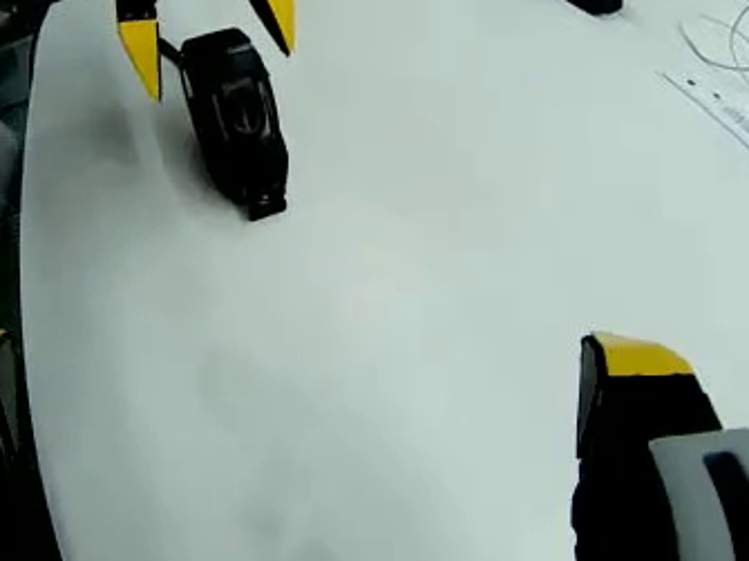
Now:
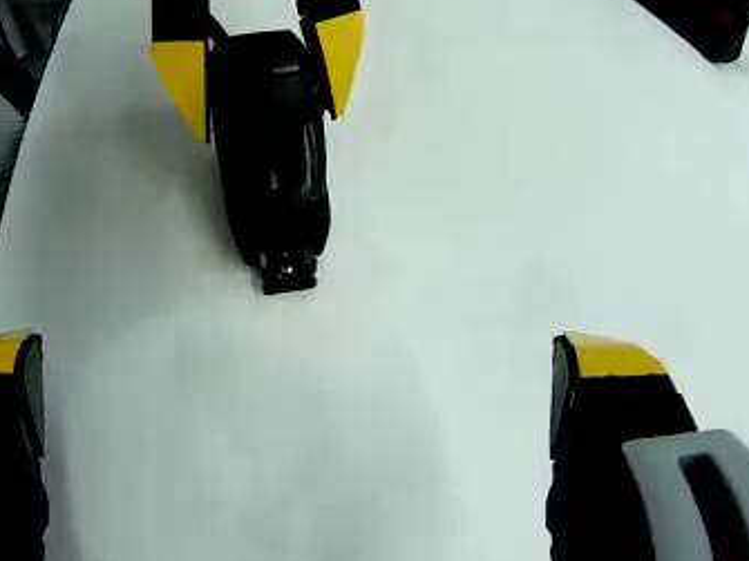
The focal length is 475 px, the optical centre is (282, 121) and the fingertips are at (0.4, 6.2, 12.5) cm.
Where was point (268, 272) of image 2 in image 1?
[249, 200]
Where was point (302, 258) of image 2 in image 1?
[273, 187]
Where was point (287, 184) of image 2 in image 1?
[249, 127]
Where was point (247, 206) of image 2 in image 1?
[222, 150]
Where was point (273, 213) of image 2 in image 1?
[244, 152]
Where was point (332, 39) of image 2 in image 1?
out of view
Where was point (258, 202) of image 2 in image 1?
[230, 146]
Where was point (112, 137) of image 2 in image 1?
[98, 134]
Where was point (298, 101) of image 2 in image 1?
[251, 67]
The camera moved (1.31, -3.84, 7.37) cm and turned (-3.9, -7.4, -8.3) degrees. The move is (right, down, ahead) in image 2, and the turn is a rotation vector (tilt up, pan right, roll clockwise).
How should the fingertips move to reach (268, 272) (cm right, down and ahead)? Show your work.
Match in image 1: (249, 200)
Lens distortion: small
Corrected for the turn = (249, 200) rotated by (3.9, 7.4, 8.3) degrees = (302, 166)
Shift in y = 166 - 272 = -106 px
Pixels from centre = 166 - 121 = 45 px
Depth = (focal length * move down - pixels from centre * move ahead) / shift = (475 * (-3.84) - 45 * 7.37) / (-106) = (-1824 - 331.65) / (-106) = -2155.65 / (-106) = 20.3 cm
Right of the camera: about -0.6 cm
Down from the camera: about 6.7 cm
Offset = (right, down, depth) - fingertips = (-0.6, 6.7, 20.3) - (0.4, 6.2, 12.5) = (-1.0, 0.5, 7.8) cm
Between the fingers? no
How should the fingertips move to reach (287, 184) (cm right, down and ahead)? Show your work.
Match in image 1: (249, 127)
Lens distortion: small
Corrected for the turn = (249, 127) rotated by (3.9, 7.4, 8.3) degrees = (312, 94)
Shift in y = 94 - 184 = -90 px
Pixels from centre = 94 - 121 = -27 px
Depth = (focal length * move down - pixels from centre * move ahead) / shift = (475 * (-3.84) - (-27) * 7.37) / (-90) = (-1824 - (-198.99)) / (-90) = -1625.01 / (-90) = 18.1 cm
Right of the camera = (x - centre x) * depth / focal length = (287 - 282) * 18.1 / 475 = 0.2 cm
Down from the camera = (y - centre y) * depth / focal length = (184 - 121) * 18.1 / 475 = 2.4 cm
Offset = (right, down, depth) - fingertips = (0.2, 2.4, 18.1) - (0.4, 6.2, 12.5) = (-0.2, -3.8, 5.6) cm
Between the fingers? no
